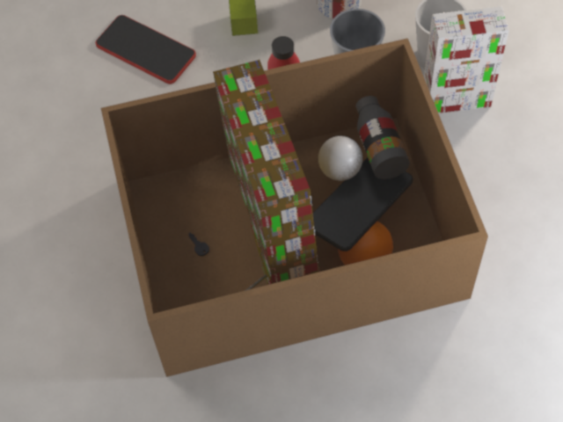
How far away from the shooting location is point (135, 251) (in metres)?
1.261

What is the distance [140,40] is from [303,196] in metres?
0.526

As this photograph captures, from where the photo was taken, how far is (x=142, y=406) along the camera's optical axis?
1.346 meters

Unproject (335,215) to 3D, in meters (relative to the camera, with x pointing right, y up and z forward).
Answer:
(0.068, -0.006, 1.381)

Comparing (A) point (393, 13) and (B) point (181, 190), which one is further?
(A) point (393, 13)

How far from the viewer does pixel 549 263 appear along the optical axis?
142.5cm

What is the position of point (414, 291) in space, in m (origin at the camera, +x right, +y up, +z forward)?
(0.163, -0.099, 1.337)

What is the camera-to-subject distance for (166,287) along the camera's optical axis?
142.2 cm

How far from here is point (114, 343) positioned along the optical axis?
1.389 meters

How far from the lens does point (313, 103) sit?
1.458 meters

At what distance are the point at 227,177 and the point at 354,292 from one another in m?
0.300

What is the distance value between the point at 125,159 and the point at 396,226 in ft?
1.218

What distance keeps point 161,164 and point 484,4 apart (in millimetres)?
551

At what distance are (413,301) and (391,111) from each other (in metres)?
0.300

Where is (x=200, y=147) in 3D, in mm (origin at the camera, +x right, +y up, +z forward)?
(-110, 86, 1478)

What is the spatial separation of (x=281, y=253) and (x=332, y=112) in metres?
0.286

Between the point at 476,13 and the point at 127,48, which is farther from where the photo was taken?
the point at 127,48

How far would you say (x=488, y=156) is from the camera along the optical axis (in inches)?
59.40

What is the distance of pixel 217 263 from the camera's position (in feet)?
4.715

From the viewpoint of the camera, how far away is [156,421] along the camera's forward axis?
1.336m
